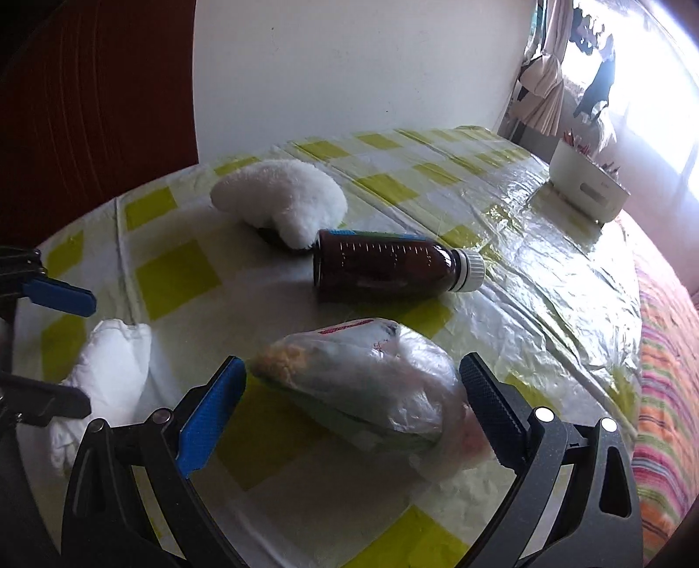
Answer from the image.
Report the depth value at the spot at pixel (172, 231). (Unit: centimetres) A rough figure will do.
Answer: 18 cm
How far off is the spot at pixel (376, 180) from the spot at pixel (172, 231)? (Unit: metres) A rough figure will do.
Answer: 0.21 m
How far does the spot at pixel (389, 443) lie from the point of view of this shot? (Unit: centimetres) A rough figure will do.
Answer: 8 cm
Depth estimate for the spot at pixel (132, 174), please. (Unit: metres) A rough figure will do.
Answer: 0.24 m
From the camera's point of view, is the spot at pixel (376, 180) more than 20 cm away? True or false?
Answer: true
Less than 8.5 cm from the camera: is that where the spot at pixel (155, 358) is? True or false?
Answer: false
